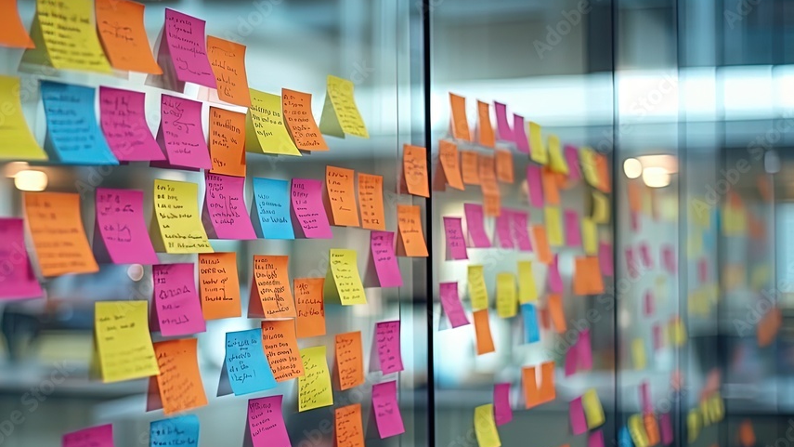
the orange sticky note at column 58, row 233 actual length ... 7.5 centimeters.
the blue sticky note at column 73, row 125 span ... 8.0 centimeters.
distance from the orange sticky note at column 58, row 233 to the blue sticky note at column 73, row 125 ... 9.6 centimeters.
